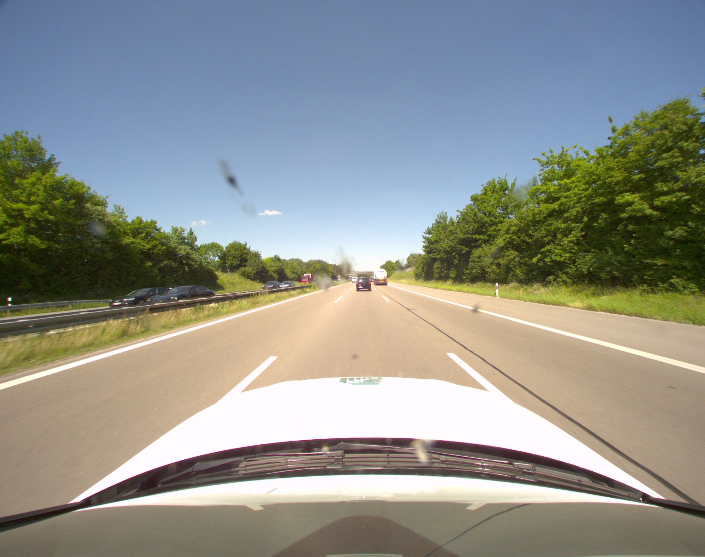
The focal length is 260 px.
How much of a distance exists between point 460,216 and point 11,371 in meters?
36.4

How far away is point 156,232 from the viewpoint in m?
39.9

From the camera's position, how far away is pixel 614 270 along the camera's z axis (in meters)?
15.1

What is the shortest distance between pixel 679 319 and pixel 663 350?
5.34 metres

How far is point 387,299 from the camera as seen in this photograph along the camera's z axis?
18768 mm

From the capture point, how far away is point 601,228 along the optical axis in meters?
16.4

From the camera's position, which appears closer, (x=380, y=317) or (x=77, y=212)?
(x=380, y=317)

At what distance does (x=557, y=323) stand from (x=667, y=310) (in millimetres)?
4495

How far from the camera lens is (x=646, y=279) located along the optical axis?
1326 centimetres

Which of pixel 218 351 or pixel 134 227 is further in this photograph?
pixel 134 227

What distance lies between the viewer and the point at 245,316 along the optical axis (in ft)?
36.6

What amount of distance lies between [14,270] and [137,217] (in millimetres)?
17675

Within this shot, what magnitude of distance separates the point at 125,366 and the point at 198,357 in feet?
3.70

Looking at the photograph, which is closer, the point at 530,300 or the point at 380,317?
the point at 380,317

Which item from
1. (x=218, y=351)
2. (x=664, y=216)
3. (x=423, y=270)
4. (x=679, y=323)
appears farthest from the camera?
(x=423, y=270)

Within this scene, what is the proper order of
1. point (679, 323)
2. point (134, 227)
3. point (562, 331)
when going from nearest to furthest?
point (562, 331), point (679, 323), point (134, 227)

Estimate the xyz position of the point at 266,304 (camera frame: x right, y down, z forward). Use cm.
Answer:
(-561, 170, 1637)

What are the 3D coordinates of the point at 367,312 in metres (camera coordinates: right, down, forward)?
(0.45, 1.56, 11.85)

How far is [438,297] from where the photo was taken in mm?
19623

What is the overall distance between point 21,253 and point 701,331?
4311 cm

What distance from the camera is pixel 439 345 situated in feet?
19.3

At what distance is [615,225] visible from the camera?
15476 mm

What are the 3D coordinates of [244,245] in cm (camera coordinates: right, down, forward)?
(-3399, -929, 7962)
